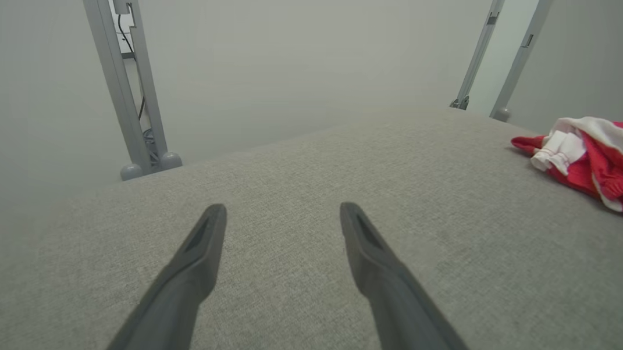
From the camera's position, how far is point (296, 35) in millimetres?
603

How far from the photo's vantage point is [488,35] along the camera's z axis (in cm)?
97.1

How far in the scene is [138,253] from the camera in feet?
0.606

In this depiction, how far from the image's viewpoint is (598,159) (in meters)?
0.301

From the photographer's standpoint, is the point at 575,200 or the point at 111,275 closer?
the point at 111,275

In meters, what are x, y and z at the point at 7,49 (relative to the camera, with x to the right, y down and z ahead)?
(-0.413, -0.173, 0.345)

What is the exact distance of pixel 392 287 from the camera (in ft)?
0.233

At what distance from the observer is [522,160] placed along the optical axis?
0.361 meters

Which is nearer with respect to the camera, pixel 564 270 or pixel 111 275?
pixel 111 275

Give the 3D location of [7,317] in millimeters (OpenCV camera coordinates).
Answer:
(-174, 81, 137)

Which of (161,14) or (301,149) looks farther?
(161,14)

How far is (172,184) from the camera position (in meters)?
0.272

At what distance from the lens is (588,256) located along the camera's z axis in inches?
8.85

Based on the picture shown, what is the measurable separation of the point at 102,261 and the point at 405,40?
834mm

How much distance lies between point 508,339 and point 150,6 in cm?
58.2

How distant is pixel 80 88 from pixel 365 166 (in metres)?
0.453

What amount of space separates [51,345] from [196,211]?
12.4 cm
